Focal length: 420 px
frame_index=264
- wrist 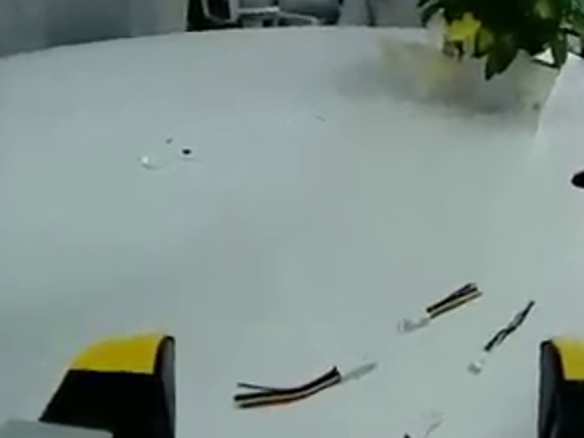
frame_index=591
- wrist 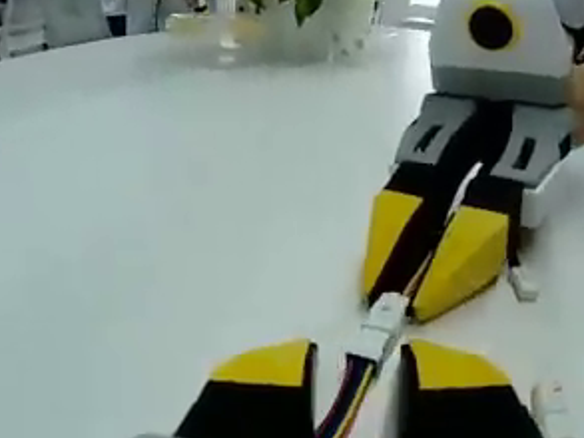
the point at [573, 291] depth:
15 centimeters
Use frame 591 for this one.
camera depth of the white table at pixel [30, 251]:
18 centimeters
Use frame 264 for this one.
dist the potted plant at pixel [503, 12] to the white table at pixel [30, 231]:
73 centimeters
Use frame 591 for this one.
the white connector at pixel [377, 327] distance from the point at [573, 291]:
10 centimeters
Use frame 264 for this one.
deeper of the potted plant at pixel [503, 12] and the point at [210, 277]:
The potted plant at pixel [503, 12]
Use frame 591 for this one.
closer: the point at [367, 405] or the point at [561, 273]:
The point at [367, 405]
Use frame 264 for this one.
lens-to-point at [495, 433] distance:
22 centimeters
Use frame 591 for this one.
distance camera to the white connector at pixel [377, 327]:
13 centimeters
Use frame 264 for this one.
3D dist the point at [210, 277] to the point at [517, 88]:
62 centimeters
